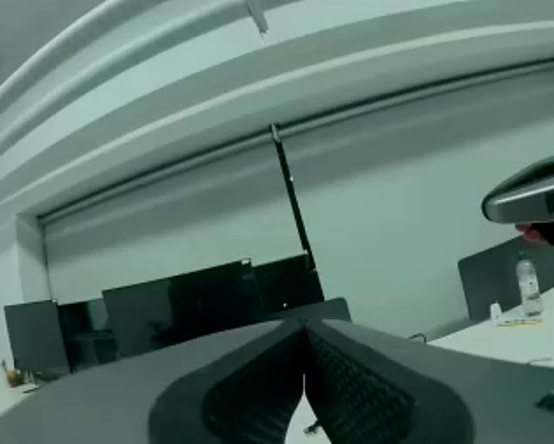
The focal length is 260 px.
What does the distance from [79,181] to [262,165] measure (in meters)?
1.002

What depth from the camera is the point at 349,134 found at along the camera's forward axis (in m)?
1.169

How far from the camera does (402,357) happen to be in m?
0.075

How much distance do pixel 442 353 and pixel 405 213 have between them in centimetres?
115.9

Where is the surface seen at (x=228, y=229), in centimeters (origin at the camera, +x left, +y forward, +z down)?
(23.2, 127.9, 3.6)

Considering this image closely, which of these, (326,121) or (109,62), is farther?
(326,121)

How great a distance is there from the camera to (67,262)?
59.68 inches

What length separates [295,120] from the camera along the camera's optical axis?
1200 mm

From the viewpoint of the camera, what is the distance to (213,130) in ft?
3.721

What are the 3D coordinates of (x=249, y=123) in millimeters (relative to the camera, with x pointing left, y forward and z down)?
(128, 1144, -441)

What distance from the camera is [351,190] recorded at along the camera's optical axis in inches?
45.66

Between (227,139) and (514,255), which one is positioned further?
(227,139)

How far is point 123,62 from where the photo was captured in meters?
0.838

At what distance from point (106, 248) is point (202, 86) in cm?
107.5

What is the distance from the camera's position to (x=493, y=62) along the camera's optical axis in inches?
36.55

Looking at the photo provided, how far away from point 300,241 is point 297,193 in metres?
0.218

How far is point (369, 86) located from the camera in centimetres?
102.8

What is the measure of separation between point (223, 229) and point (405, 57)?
115.2 cm

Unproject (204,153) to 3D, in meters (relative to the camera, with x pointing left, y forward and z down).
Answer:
(0.370, 1.286, -0.338)

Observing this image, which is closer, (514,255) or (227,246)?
(514,255)

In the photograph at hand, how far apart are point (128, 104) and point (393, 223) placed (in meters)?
1.334
